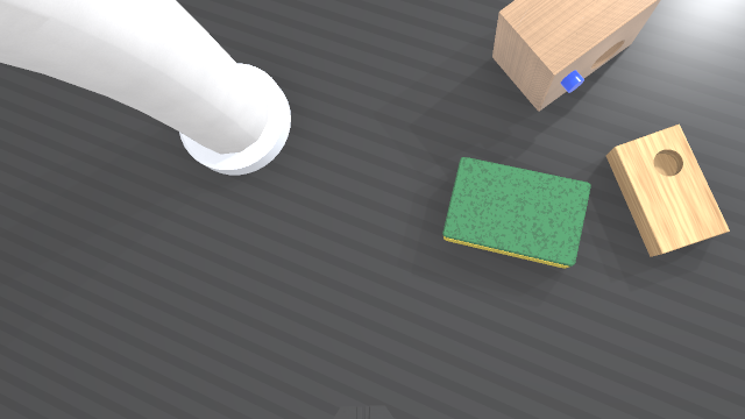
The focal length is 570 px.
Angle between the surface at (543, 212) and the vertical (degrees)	90°
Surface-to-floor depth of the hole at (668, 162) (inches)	0.4 inches
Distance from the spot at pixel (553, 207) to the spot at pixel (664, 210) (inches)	2.9 inches
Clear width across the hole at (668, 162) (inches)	0.8 inches
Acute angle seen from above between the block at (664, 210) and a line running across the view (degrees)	72°
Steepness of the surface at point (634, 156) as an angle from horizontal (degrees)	0°
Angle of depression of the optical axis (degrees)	77°
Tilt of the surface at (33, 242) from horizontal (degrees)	0°
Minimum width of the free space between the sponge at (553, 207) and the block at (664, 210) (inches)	1.0 inches
